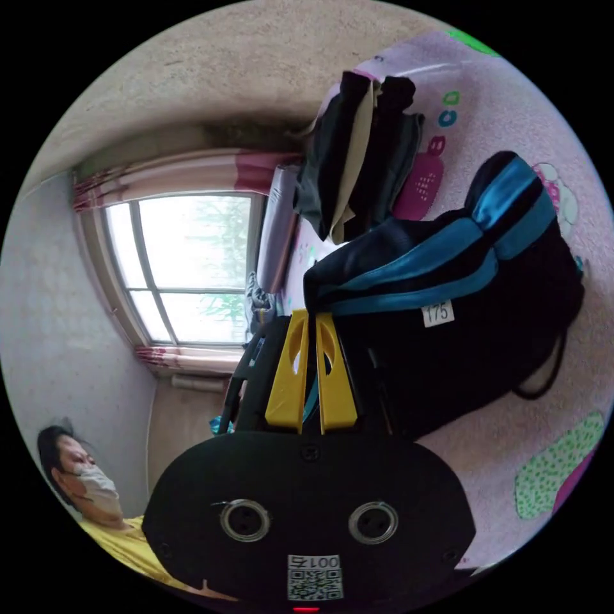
From the viewpoint of this photo, the point at 212,231 is 1.6 meters away.
The camera depth at the point at 231,215 is 1.6 meters.
The estimated distance from the point at 427,197 to the point at 240,252 is 2.0 meters.
Depth-wise, the point at 208,367 exceeds the point at 427,197 by 2.5 meters.
The point at 240,252 lies at roughly 2.0 meters from the camera.
The camera is separated from the point at 263,249 by 1.4 meters.
The point at 197,282 lies at roughly 2.1 meters from the camera.
